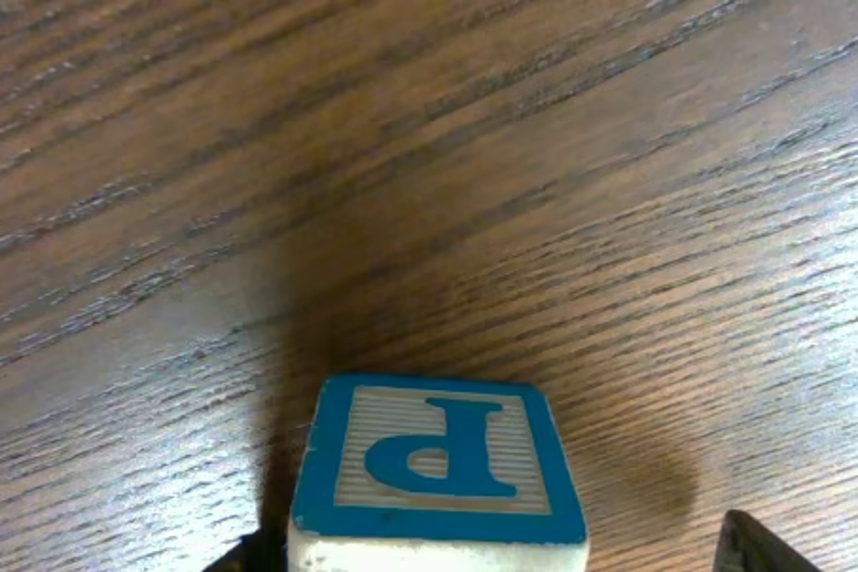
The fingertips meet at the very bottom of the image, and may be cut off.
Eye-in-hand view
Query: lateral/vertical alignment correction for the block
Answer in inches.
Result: Go 0.1in left and 1.1in up.
